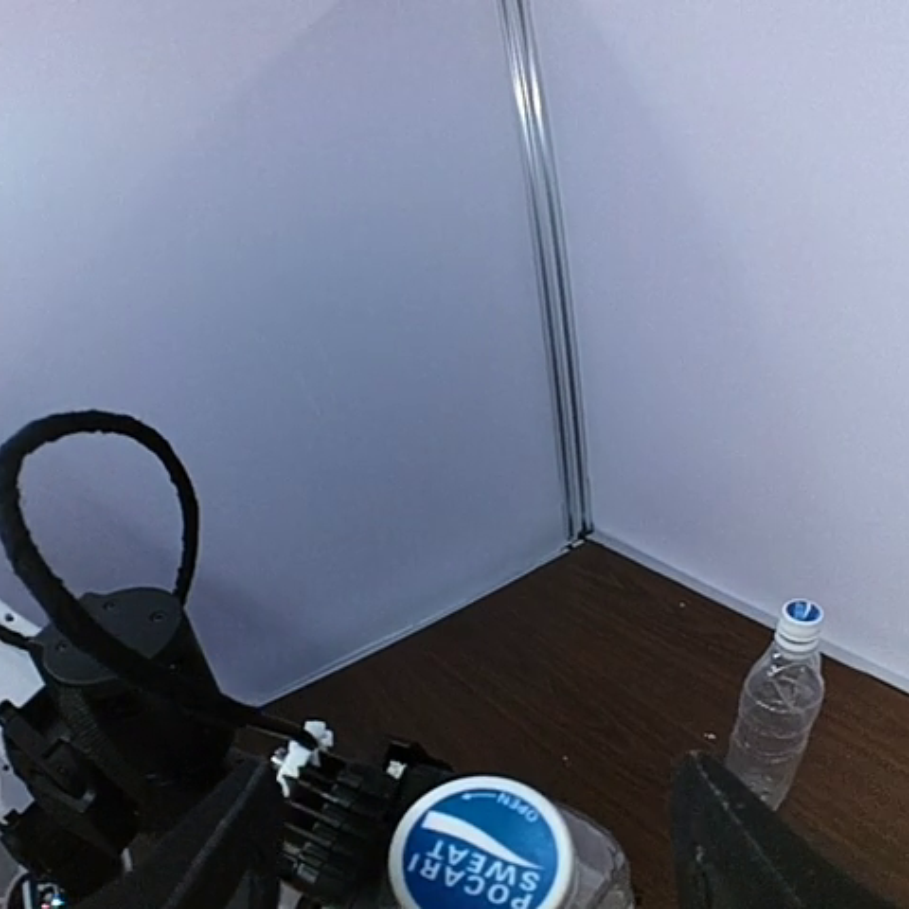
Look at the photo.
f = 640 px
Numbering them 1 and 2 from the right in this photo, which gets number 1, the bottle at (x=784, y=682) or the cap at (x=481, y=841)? the bottle
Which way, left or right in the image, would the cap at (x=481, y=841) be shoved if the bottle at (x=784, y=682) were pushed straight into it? left
